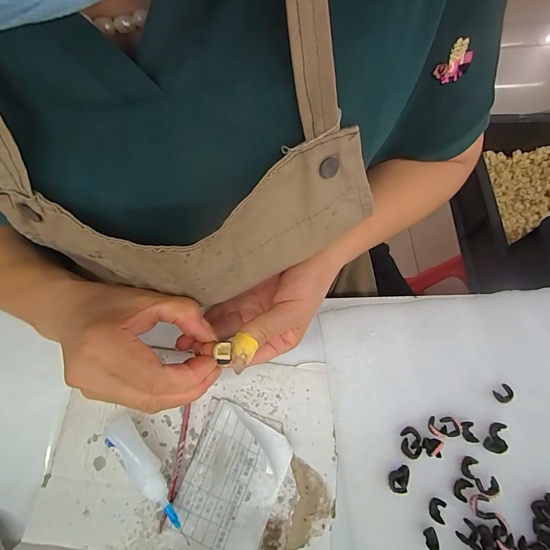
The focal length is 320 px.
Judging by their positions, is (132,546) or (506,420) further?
(506,420)

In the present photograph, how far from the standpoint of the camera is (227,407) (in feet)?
0.87

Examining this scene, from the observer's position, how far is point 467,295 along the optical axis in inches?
12.33

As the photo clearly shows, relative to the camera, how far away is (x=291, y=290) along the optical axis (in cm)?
22.6

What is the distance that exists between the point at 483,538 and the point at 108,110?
0.38 metres

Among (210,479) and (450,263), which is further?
(450,263)

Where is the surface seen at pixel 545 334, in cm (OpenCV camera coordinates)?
(25.3, 5.5, 29.7)

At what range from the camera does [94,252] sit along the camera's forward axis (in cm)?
20.6

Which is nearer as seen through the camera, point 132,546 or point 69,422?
point 132,546

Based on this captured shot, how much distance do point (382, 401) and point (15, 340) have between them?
1.132ft

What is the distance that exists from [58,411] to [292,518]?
217 mm

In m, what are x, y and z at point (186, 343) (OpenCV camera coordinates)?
(-0.064, 0.049, 0.230)

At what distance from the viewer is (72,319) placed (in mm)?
203

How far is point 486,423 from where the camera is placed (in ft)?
0.89

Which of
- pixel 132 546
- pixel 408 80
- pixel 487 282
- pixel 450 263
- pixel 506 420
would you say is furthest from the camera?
pixel 450 263

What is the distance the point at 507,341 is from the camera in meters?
0.29

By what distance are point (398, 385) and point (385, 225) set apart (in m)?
0.14

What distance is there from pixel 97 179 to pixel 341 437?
26.4 cm

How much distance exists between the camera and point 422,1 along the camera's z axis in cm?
15.8

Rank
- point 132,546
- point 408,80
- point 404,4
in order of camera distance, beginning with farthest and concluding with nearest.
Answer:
point 132,546
point 408,80
point 404,4

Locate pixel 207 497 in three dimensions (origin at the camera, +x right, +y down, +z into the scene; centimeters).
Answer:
(-5.4, 17.6, 25.2)

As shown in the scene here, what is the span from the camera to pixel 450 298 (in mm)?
309

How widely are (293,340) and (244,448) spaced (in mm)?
99
